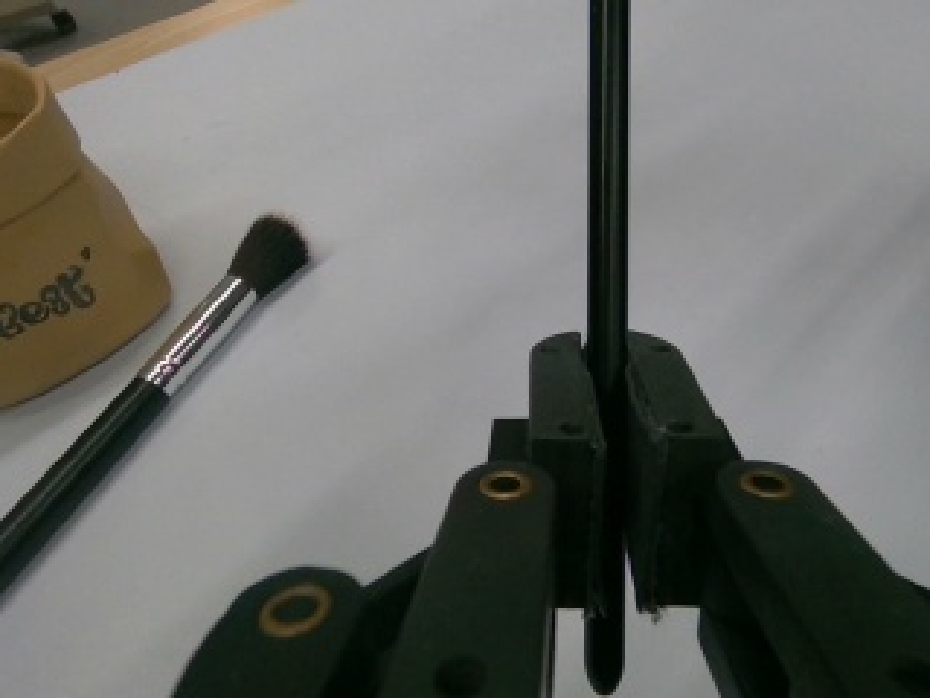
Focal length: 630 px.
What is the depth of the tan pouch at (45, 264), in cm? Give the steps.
Real span: about 9.1 cm
Edge pixels: (45, 82), (45, 388)
Span in pixels = 388 - 82 = 306 px
Depth = focal length * real span / span in pixels = 630 * 9.1 / 306 = 18.7 cm
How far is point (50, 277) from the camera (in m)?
0.183
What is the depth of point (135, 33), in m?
0.412
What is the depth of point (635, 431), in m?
0.085
